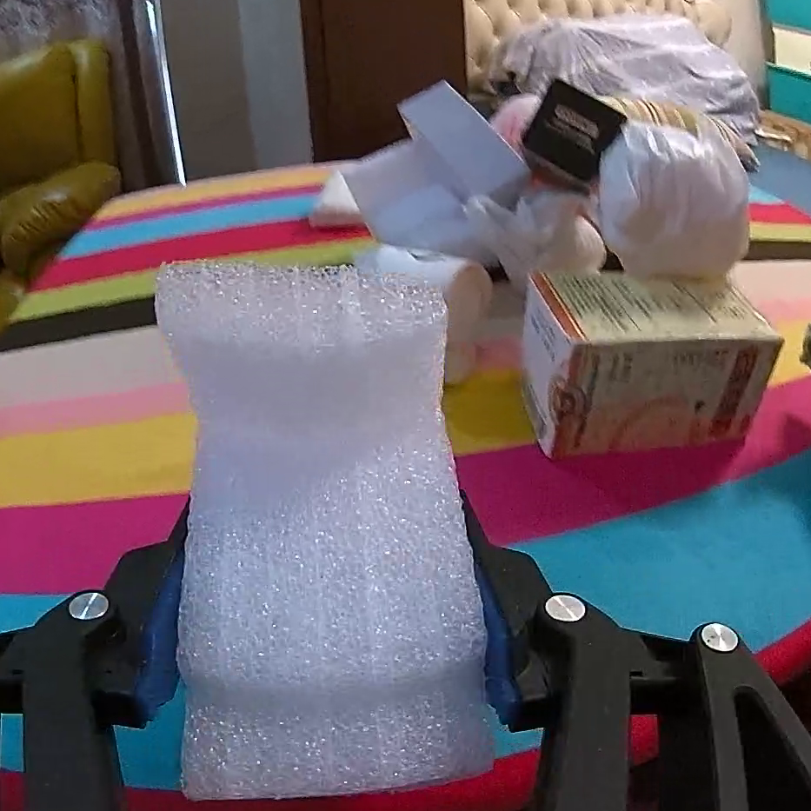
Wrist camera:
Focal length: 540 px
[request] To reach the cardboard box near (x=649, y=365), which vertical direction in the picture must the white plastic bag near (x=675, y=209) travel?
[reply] down
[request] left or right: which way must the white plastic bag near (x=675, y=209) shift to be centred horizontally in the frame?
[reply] left
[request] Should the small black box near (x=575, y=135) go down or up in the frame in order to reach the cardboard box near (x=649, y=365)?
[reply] down
